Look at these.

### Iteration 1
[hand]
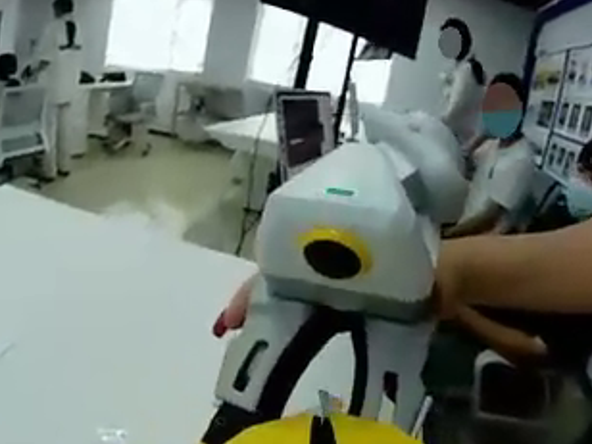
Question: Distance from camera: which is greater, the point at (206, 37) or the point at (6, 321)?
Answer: the point at (206, 37)

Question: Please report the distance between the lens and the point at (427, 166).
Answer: 6.2 in

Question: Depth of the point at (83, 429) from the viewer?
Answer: 15.2 in

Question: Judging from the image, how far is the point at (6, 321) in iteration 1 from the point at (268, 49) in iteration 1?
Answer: 190.2 in


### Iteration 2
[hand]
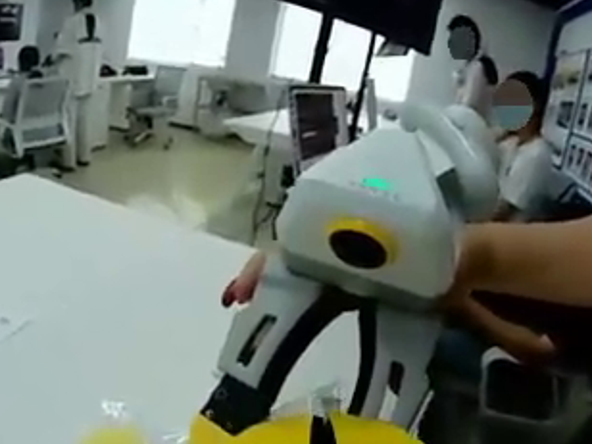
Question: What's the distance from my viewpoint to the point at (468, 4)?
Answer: 152.2 in

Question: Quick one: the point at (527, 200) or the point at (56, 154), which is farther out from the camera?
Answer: the point at (56, 154)

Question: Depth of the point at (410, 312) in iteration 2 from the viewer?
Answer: 6.9 in

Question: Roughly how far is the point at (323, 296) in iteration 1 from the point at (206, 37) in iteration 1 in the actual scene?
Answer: 212.1 in


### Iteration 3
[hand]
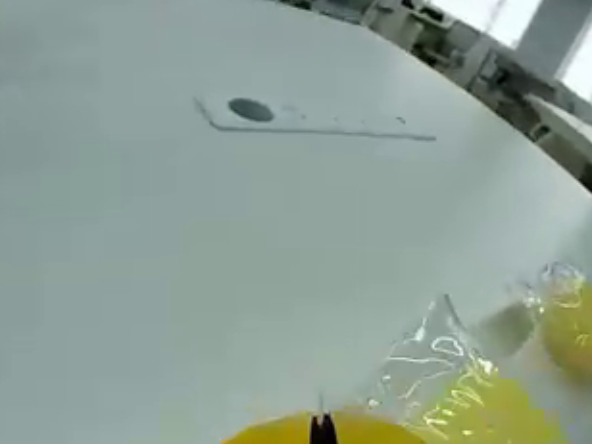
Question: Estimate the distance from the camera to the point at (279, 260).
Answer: 8.5 in

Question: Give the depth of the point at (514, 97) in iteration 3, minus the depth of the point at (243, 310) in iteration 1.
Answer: 158.9 in

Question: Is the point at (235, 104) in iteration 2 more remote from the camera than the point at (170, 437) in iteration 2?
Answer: yes


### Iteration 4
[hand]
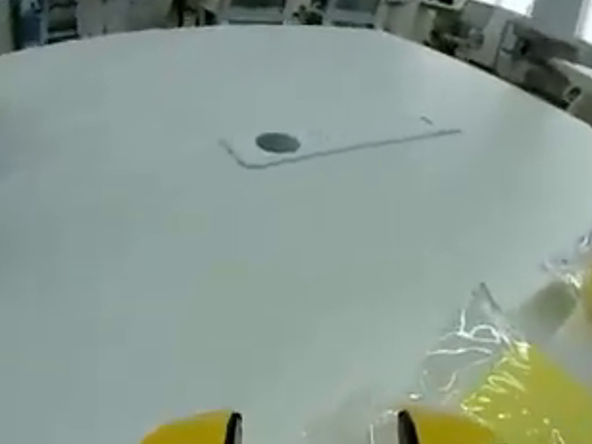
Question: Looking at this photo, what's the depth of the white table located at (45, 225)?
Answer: 9.5 in

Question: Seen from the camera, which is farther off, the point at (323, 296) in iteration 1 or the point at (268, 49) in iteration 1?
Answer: the point at (268, 49) in iteration 1


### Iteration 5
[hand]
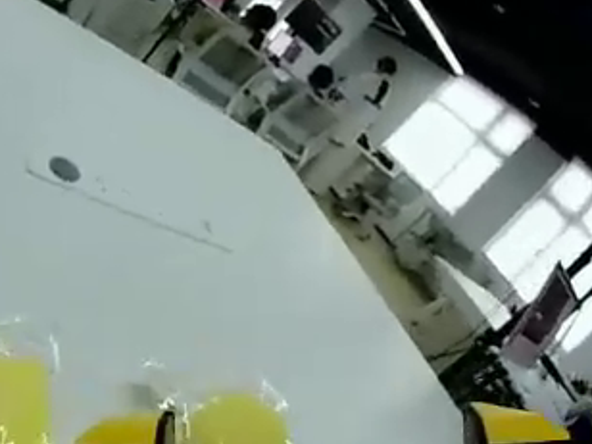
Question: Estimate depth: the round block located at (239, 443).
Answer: 10.0 in

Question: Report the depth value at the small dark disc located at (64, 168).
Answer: 15.7 in

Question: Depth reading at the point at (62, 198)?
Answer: 14.3 in

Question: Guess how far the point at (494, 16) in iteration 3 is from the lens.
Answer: 172.6 in


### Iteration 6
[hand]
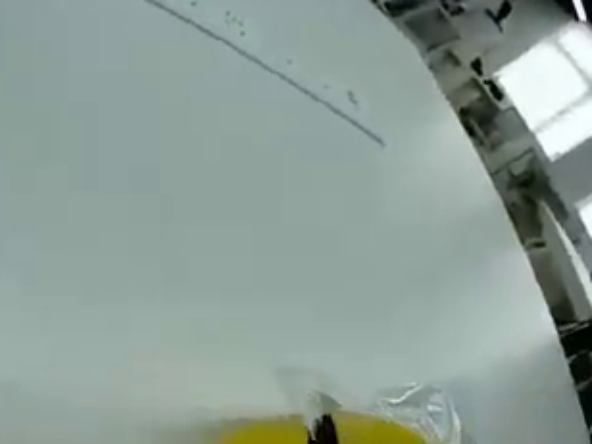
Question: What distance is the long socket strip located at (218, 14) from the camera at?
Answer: 10.2 in

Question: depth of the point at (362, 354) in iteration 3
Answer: 7.3 in

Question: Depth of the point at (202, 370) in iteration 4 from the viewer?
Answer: 7.0 in

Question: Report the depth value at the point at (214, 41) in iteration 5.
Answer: 90.8 in

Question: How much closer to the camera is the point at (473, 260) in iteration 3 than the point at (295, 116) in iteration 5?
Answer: 107.1 in

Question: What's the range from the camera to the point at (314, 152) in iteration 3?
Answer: 12.8 in

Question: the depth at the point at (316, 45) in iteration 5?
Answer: 142.6 in

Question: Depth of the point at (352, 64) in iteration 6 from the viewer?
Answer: 16.5 in

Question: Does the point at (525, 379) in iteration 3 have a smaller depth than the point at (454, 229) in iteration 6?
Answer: yes

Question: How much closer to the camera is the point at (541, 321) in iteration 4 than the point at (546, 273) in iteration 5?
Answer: 155.2 in

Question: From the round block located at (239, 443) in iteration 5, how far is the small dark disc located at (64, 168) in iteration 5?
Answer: 13.2 in

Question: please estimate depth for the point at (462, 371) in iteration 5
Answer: 37.5 in

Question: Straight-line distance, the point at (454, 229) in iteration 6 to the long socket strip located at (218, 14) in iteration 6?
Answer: 11.4 in

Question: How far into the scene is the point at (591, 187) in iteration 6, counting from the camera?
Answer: 153.0 in

